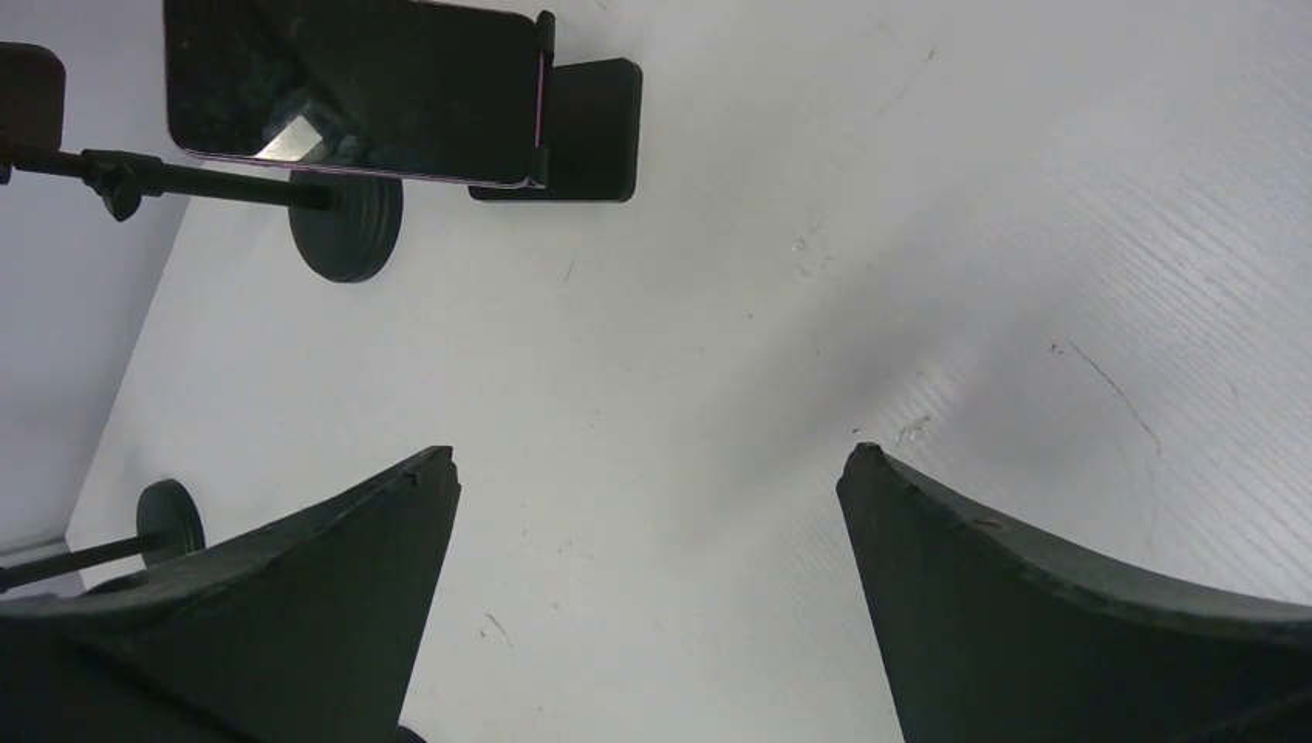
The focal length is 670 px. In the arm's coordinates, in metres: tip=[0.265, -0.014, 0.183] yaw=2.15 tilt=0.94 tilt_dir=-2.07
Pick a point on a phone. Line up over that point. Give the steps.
Phone: pixel (362, 85)
Where the gripper would land: (862, 390)
Error right in the picture: about -0.166 m
Error up in the picture: about 0.126 m
Picture right, in the arm's axes = (cos(yaw), sin(yaw)) = (cos(2.15), sin(2.15)) = (-0.547, 0.837)
Picture up, in the arm's axes = (-sin(yaw), cos(yaw)) = (-0.837, -0.547)
Move = error right * picture right + error up * picture up = -0.166 * (-0.547, 0.837) + 0.126 * (-0.837, -0.547) = (-0.015, -0.208) m
Goal = tip + move = (0.265, -0.014) + (-0.015, -0.208) = (0.250, -0.222) m
Distance to move = sqrt((-0.015)^2 + (-0.208)^2) = 0.209 m
Lined up before moving (within 0.02 m)? 0.209 >= 0.02, so no
